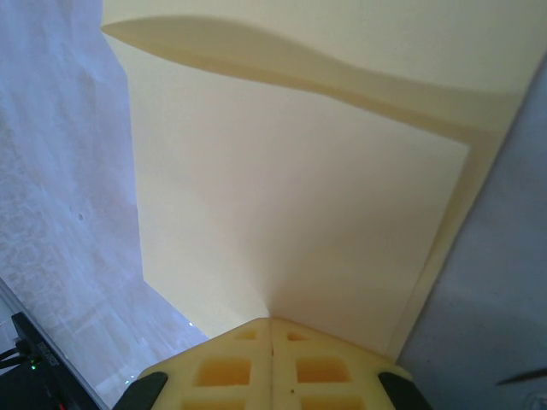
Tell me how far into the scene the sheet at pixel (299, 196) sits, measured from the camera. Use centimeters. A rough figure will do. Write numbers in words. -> Seven centimetres
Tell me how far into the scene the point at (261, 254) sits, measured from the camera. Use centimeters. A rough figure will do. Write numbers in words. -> Eight centimetres
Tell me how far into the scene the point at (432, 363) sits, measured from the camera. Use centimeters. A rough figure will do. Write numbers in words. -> Six centimetres
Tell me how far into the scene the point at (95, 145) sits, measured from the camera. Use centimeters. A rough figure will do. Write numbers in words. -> Twelve centimetres
